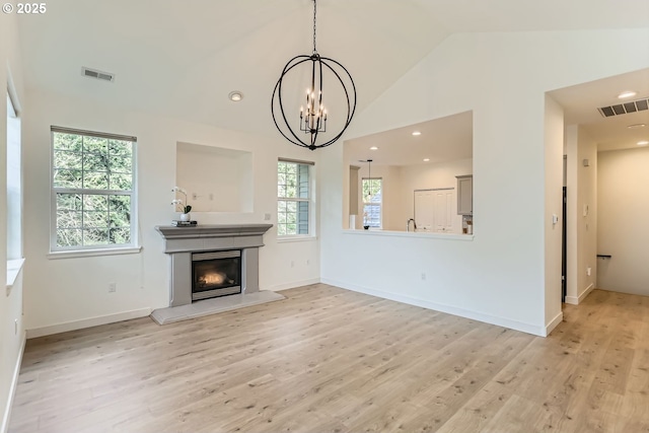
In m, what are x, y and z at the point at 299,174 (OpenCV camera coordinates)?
(-0.48, -0.80, 6.30)

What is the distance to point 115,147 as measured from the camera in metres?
4.17

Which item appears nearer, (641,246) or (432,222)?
(641,246)

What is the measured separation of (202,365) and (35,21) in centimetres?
337

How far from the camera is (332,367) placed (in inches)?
113

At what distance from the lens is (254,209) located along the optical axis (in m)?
5.47

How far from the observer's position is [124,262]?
13.6 feet

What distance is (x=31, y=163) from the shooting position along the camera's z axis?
355cm

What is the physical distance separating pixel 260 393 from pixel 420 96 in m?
4.12

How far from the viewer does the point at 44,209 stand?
11.9 feet

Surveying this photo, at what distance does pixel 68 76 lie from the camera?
138 inches

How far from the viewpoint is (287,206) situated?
607 cm

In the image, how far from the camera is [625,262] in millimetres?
5840

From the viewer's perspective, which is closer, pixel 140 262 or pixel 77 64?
pixel 77 64

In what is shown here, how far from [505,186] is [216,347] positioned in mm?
3646

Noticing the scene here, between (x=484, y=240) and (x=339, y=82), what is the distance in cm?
292

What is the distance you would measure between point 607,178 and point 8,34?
8321 millimetres

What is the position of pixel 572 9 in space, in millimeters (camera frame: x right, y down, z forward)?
(2162, -1804, 2861)

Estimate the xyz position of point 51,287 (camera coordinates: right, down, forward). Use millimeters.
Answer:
(-3061, 795, 3676)

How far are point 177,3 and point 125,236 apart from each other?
9.30ft

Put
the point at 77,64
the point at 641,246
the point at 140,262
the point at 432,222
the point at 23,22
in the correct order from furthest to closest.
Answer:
the point at 432,222 → the point at 641,246 → the point at 140,262 → the point at 77,64 → the point at 23,22

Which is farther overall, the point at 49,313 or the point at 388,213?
the point at 388,213

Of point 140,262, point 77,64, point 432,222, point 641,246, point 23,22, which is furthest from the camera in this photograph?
point 432,222
